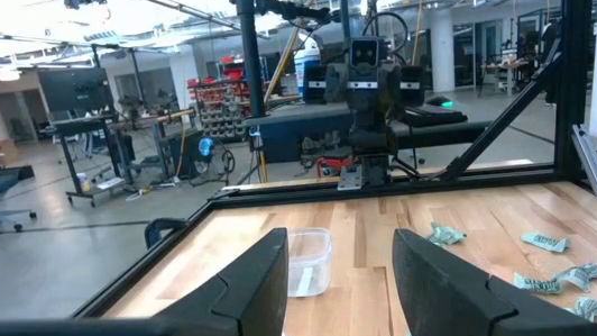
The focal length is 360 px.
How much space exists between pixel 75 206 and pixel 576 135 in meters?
3.438

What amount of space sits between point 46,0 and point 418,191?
14.423 feet

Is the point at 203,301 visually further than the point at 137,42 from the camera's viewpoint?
No

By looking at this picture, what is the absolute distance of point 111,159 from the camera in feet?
11.036

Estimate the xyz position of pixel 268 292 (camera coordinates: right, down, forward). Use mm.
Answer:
(-6, 26, 75)

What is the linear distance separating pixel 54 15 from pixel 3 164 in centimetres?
156.0

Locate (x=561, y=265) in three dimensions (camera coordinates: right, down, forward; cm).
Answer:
(25.4, 9.4, 33.8)

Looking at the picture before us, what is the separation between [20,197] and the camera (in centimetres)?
349.9

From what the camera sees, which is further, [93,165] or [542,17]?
[93,165]

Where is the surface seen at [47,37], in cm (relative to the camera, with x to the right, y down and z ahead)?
(-254.8, -132.1, 377.6)

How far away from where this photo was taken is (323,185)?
0.623 m

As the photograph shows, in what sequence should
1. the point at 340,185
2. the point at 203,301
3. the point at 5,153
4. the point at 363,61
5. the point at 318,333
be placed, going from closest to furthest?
the point at 203,301 → the point at 318,333 → the point at 363,61 → the point at 340,185 → the point at 5,153

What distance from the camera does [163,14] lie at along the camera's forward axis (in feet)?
12.389

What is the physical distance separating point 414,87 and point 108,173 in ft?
11.995

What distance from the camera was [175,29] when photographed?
3834 mm

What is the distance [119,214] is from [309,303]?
2782 mm

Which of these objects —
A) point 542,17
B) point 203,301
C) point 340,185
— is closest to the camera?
point 203,301

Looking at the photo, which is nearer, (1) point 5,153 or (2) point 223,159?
(2) point 223,159

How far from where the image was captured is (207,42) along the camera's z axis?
3869mm

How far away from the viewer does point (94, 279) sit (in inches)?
76.76

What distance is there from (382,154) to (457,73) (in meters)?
3.193

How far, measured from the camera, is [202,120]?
3.479 m

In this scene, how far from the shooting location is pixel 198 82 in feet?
11.271
